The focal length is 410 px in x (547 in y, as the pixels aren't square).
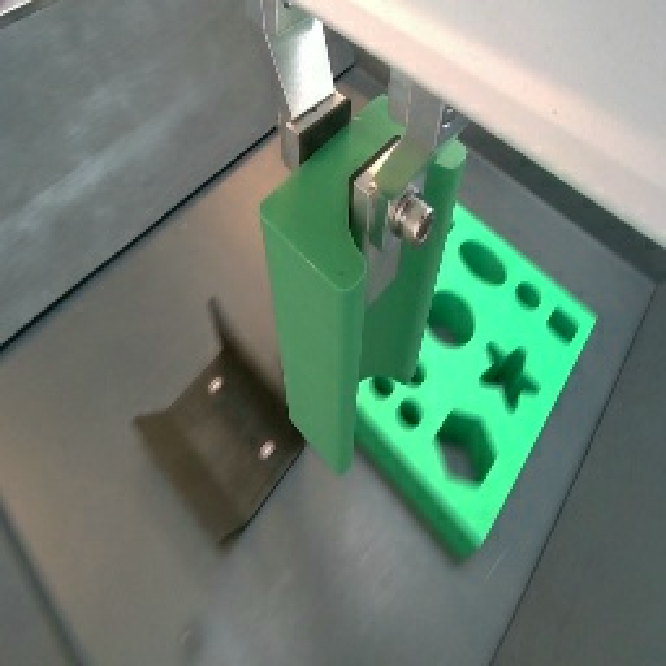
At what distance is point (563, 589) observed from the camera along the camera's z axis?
0.33 m

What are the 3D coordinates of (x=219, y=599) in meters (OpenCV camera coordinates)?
(-0.090, 0.170, 0.342)

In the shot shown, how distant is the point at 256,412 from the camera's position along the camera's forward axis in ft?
1.33

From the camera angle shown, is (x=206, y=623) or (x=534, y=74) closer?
(x=534, y=74)

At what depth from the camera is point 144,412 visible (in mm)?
407

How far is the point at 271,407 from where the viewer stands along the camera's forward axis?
39.4 cm

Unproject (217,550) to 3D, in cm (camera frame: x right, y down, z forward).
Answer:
(-9.6, 14.4, 35.7)

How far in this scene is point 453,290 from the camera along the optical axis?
421 millimetres

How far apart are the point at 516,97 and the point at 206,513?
1.091 feet

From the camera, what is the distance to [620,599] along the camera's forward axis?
0.30 meters

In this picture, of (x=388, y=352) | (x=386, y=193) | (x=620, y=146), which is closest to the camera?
(x=620, y=146)

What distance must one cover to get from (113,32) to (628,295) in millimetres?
660

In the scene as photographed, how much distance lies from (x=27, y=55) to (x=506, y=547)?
24.15 inches

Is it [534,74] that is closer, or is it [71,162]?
[534,74]

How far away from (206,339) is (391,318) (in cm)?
30.6

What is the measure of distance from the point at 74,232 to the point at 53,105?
0.347 ft

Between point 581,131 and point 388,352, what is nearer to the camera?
point 581,131

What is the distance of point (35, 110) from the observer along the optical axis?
437mm

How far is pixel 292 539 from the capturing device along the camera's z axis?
363 mm

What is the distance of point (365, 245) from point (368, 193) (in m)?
0.01

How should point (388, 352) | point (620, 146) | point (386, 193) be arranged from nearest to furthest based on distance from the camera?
point (620, 146) < point (386, 193) < point (388, 352)

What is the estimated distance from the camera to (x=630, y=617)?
0.949 ft

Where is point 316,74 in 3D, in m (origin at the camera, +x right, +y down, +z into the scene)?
(-0.003, -0.062, 0.128)
